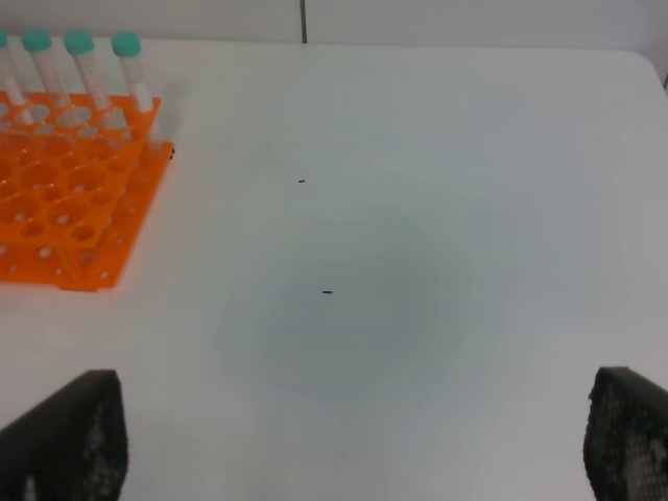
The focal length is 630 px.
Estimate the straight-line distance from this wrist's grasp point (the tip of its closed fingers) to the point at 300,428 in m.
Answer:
0.286

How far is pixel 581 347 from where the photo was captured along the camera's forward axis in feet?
1.389

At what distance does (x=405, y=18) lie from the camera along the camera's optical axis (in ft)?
2.121

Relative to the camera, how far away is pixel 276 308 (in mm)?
455

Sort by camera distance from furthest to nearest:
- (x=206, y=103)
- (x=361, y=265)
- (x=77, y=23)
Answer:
(x=77, y=23), (x=206, y=103), (x=361, y=265)

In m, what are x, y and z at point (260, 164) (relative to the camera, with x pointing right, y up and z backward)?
(-0.063, 0.080, -0.558)

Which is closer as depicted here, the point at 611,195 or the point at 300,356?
the point at 300,356

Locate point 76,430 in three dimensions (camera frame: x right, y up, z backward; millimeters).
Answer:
(-39, -27, -98)

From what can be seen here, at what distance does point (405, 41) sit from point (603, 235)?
0.305 meters

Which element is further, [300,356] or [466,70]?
[466,70]

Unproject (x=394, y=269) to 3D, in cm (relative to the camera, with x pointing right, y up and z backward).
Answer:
(4.7, -1.1, -47.4)

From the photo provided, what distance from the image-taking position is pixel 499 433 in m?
0.387

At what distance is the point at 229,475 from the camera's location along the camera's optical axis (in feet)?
1.236

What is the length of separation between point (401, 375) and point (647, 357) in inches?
6.37

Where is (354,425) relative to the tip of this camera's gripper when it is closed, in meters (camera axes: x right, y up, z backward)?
(0.010, -0.076, -0.274)

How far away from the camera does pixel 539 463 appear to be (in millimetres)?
374

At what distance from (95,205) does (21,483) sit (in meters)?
0.404

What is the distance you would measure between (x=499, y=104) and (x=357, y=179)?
166 millimetres

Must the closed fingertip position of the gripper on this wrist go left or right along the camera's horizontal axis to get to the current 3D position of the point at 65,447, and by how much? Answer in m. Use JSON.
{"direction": "left", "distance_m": 0.044}

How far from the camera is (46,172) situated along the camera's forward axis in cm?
48.6

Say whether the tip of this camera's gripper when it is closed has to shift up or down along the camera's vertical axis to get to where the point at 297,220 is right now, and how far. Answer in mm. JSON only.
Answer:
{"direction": "up", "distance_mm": 58}

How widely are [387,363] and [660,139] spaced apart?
333 mm

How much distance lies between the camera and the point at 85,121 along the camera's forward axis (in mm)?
527

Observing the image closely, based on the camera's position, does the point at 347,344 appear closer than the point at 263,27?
Yes

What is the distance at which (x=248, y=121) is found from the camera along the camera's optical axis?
59.7cm

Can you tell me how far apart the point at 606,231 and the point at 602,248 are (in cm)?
2.0

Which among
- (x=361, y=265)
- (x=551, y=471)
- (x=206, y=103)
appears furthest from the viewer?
(x=206, y=103)
